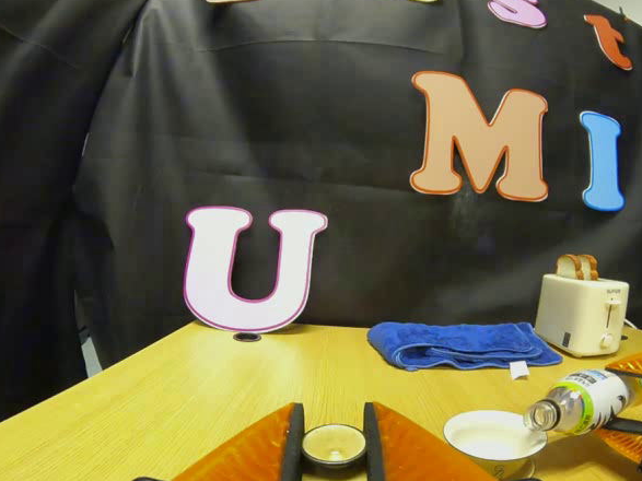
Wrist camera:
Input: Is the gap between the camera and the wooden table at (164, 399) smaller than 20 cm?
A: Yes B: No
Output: B
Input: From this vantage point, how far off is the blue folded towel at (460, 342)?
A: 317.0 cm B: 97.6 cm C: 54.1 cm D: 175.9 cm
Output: C
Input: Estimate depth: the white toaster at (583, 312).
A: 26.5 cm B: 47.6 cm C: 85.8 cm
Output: B
